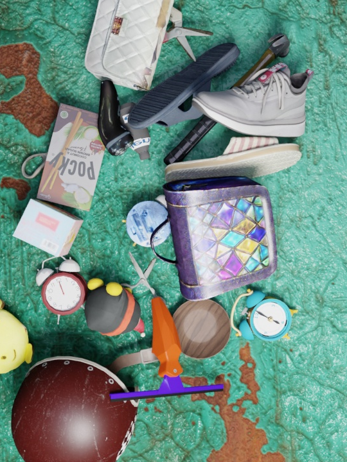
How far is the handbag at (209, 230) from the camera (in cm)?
109.0
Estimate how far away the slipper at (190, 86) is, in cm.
112.3
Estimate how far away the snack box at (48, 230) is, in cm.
111.5
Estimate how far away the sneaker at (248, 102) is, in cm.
106.3
